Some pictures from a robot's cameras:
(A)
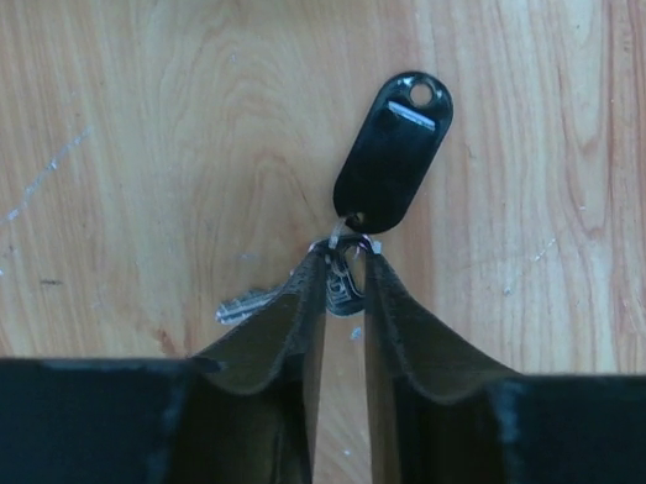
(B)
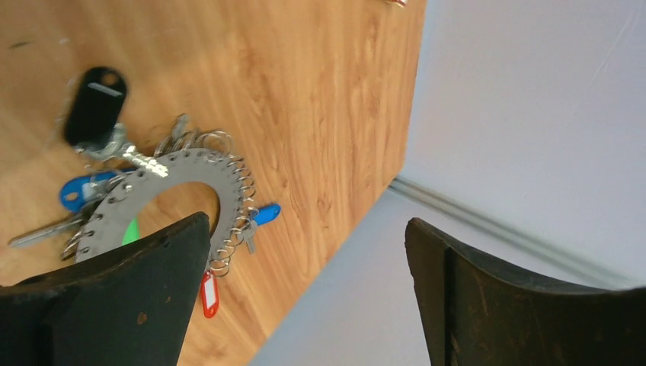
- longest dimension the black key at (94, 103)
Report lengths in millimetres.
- It comes to about 45 millimetres.
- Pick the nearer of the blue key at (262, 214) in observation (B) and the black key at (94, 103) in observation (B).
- The black key is nearer.
